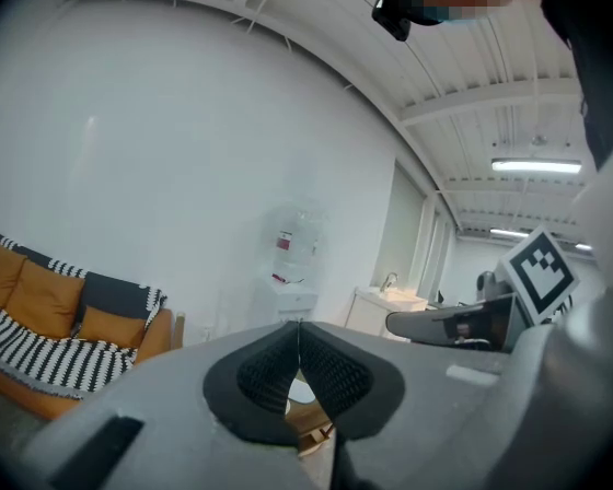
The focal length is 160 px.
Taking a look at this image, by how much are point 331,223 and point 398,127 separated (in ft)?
5.31

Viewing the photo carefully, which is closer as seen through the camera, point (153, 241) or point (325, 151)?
point (153, 241)

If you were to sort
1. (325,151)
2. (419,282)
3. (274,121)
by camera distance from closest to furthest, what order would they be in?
(274,121), (325,151), (419,282)

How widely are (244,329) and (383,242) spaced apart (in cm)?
196.4

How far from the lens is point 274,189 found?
1.07 metres

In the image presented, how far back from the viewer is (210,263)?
910 mm

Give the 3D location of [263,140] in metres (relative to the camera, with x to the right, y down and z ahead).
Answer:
(-0.285, -0.703, 0.976)

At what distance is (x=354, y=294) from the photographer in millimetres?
1688

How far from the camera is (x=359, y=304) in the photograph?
1610 mm

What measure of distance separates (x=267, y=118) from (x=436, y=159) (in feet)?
9.54

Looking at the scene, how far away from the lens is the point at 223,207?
0.91m

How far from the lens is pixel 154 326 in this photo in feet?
1.96

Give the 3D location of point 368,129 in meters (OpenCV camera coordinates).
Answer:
(0.683, -1.251, 1.530)

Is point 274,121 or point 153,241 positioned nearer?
point 153,241

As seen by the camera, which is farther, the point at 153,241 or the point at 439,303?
the point at 439,303

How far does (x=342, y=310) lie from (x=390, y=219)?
143.8 cm

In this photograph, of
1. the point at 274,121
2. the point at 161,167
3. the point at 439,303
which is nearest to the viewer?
the point at 161,167

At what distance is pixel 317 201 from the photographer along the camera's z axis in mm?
1038

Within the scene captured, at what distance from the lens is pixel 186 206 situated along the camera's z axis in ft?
2.61

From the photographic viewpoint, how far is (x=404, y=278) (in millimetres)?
2797

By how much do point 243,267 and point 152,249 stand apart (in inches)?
21.94

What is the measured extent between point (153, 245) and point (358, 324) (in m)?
1.81

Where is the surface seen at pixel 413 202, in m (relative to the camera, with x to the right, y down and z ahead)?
(1.927, -0.751, 2.668)
